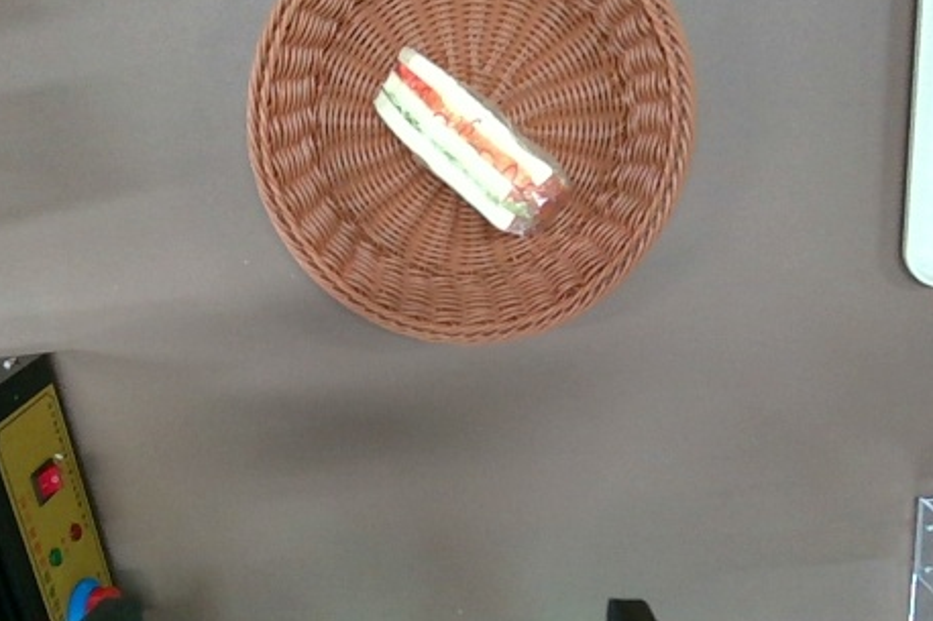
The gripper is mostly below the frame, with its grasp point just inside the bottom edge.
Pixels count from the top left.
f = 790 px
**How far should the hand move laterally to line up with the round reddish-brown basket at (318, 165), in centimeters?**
7.2 centimeters to the left.

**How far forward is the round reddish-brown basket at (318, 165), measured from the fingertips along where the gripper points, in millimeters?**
427 millimeters.

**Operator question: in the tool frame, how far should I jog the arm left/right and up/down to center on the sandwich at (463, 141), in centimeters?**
2.9 centimeters to the right; 13.0 centimeters up.

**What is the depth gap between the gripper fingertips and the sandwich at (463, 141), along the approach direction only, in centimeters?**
34.3 centimeters.

